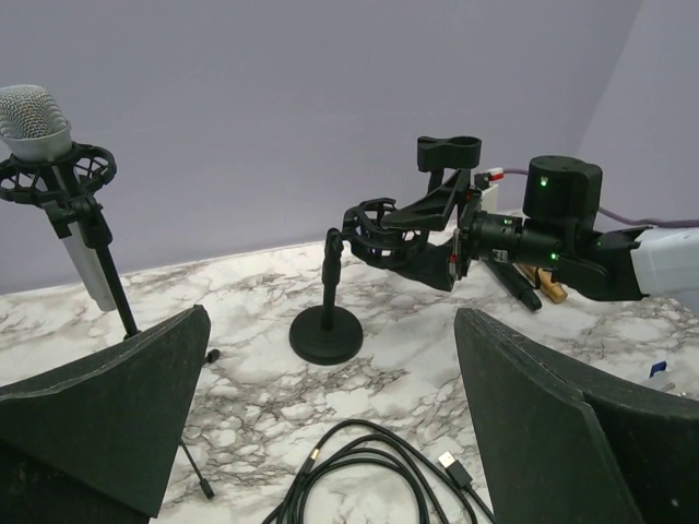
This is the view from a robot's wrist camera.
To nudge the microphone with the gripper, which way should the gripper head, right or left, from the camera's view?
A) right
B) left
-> B
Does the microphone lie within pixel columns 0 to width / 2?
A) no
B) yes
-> B
